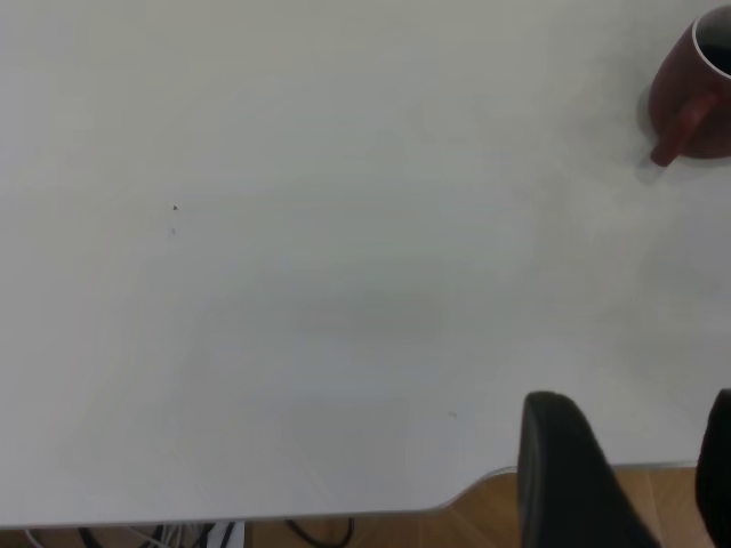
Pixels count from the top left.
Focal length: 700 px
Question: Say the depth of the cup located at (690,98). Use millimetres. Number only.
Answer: 519

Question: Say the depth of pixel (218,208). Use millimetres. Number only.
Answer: 550

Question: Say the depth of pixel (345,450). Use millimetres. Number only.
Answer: 471

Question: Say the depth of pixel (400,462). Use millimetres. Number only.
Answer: 468

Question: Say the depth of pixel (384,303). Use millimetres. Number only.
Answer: 516

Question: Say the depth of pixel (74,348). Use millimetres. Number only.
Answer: 501

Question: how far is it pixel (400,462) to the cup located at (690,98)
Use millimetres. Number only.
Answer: 338

